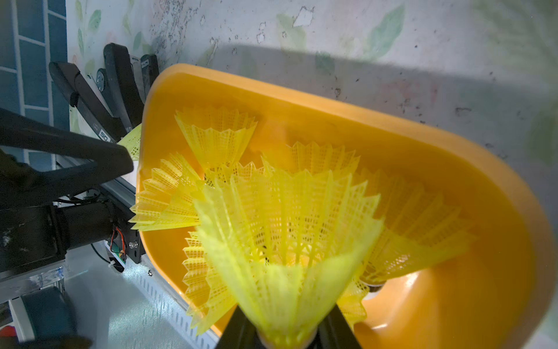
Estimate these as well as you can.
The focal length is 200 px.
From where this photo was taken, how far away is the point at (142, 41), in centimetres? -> approx. 26.5 cm
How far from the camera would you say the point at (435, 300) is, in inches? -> approx. 4.7 in
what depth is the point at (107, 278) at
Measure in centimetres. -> approx. 40.8 cm
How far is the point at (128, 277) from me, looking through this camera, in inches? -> approx. 14.1 in
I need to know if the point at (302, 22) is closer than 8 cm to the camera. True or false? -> false
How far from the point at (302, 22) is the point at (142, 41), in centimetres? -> approx. 23.9 cm
